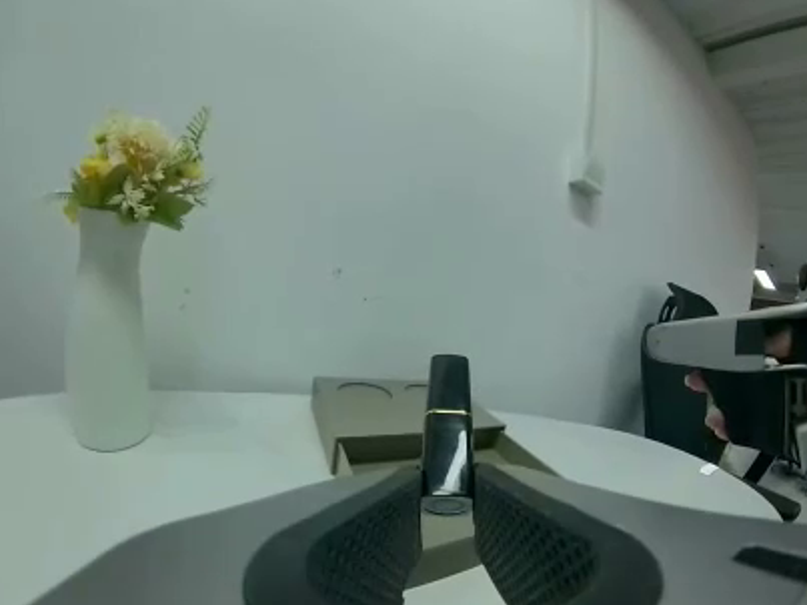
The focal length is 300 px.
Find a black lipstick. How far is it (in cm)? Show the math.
Pixel: (449, 415)
Edge pixels: (423, 434), (473, 434)
Apparent size = 473 - 423 = 50 px
Actual size: about 2.2 cm
Depth = focal length * actual size / apparent size = 300 * 2.2 / 50 = 13.2 cm
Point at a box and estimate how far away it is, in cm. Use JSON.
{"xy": [367, 411], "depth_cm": 38.4}
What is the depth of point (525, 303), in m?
0.681
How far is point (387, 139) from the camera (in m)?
0.497
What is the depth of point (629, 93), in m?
0.755
